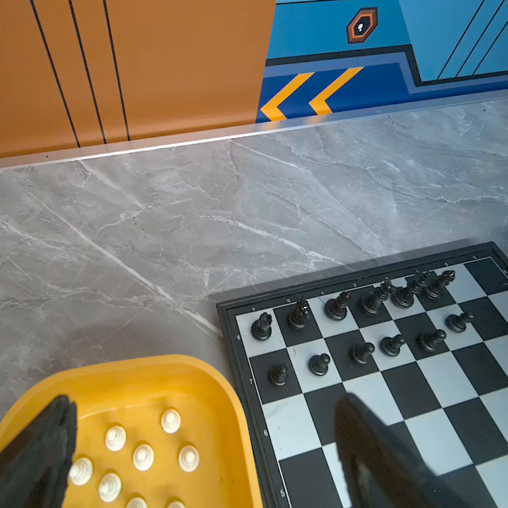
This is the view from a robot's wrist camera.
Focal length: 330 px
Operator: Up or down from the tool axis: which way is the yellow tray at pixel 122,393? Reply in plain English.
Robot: It's down in the gripper's frame.
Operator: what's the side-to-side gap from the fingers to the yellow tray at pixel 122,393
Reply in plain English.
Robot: That's 65 millimetres to the left.
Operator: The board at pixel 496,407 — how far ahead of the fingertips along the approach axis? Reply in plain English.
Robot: Around 111 millimetres to go.
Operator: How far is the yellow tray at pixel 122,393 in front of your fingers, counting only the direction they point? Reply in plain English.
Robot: About 116 millimetres, forward only.
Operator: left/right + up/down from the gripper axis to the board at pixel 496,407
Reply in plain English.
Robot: It's 238 millimetres to the right and 153 millimetres down.
